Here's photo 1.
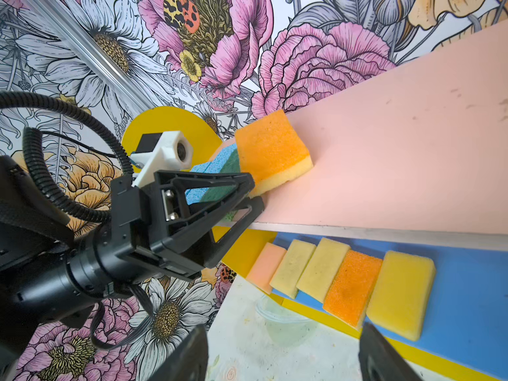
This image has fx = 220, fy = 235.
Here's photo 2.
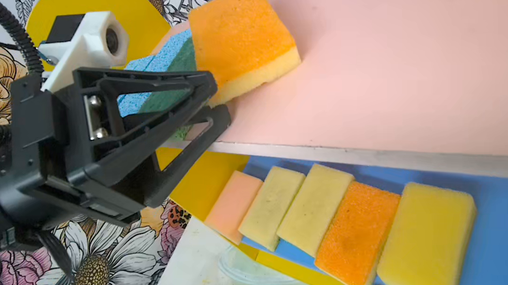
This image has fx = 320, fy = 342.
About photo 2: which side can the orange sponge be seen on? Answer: right
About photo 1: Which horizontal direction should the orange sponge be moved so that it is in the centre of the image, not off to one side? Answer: left
